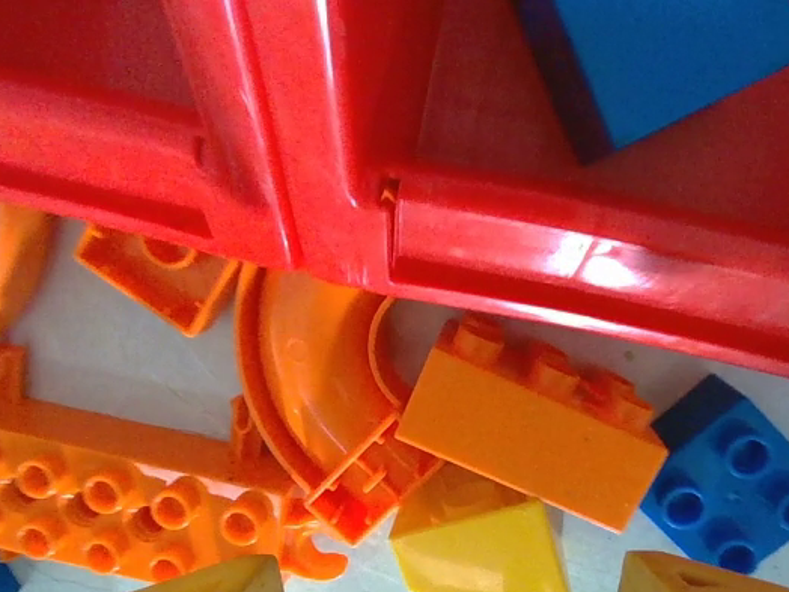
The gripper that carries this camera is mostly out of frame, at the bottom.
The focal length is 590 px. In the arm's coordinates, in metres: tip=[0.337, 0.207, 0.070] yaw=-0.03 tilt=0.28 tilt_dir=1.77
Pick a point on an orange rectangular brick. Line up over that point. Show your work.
Orange rectangular brick: pixel (532, 430)
Going straight down, the gripper lands at: (456, 520)
Error right in the image: about 0.014 m
Error up in the image: about 0.018 m
Image right, in the arm's axes = (cos(yaw), sin(yaw)) = (cos(-0.03), sin(-0.03)) = (1.000, -0.030)
Image up, in the arm's axes = (-sin(yaw), cos(yaw)) = (0.030, 1.000)
Move = error right * image right + error up * image up = 0.014 * (1.000, -0.030) + 0.018 * (0.030, 1.000) = (0.015, 0.018) m
Goal = tip + move = (0.337, 0.207) + (0.015, 0.018) = (0.352, 0.225) m
Length of the move = sqrt(0.015^2 + 0.018^2) = 0.023 m
Lined up before moving (within 0.02 m)? 0.023 >= 0.02, so no
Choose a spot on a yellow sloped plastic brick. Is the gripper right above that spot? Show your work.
Yellow sloped plastic brick: pixel (485, 550)
Going straight down, the gripper lands at: (456, 520)
Error right in the image: about 0.006 m
Error up in the image: about -0.007 m
Image right, in the arm's axes = (cos(yaw), sin(yaw)) = (cos(-0.03), sin(-0.03)) = (1.000, -0.030)
Image up, in the arm's axes = (-sin(yaw), cos(yaw)) = (0.030, 1.000)
Move = error right * image right + error up * image up = 0.006 * (1.000, -0.030) + (-0.007) * (0.030, 1.000) = (0.006, -0.007) m
Goal = tip + move = (0.337, 0.207) + (0.006, -0.007) = (0.343, 0.200) m
Length of the move = sqrt(0.006^2 + (-0.007)^2) = 0.009 m
Lined up (within 0.02 m)? 0.009 < 0.02, so yes
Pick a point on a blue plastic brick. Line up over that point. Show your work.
Blue plastic brick: pixel (658, 53)
Going straight down, the gripper lands at: (456, 520)
Error right in the image: about 0.033 m
Error up in the image: about 0.080 m
Image right, in the arm's axes = (cos(yaw), sin(yaw)) = (cos(-0.03), sin(-0.03)) = (1.000, -0.030)
Image up, in the arm's axes = (-sin(yaw), cos(yaw)) = (0.030, 1.000)
Move = error right * image right + error up * image up = 0.033 * (1.000, -0.030) + 0.080 * (0.030, 1.000) = (0.035, 0.079) m
Goal = tip + move = (0.337, 0.207) + (0.035, 0.079) = (0.372, 0.286) m
Length of the move = sqrt(0.035^2 + 0.079^2) = 0.086 m
Lined up before moving (within 0.02 m)? 0.086 >= 0.02, so no
